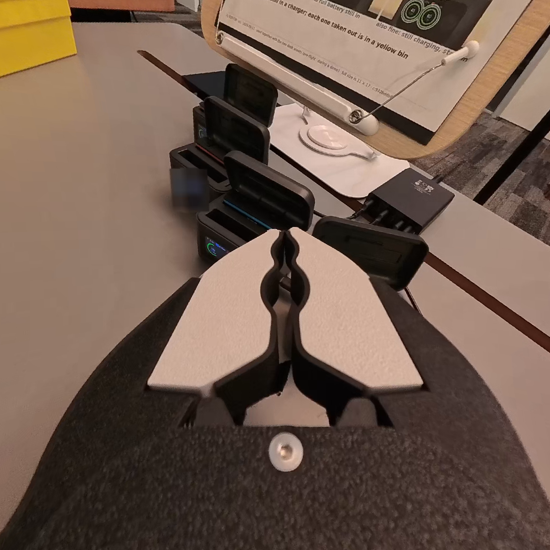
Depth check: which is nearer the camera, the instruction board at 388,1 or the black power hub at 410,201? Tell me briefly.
Closer: the instruction board
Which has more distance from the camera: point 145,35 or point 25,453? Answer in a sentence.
Point 145,35 is further.
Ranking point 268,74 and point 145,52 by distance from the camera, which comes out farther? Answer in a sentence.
The farther one is point 145,52.
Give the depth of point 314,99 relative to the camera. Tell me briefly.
About 248 millimeters.
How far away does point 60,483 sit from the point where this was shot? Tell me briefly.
Approximately 54 millimeters.
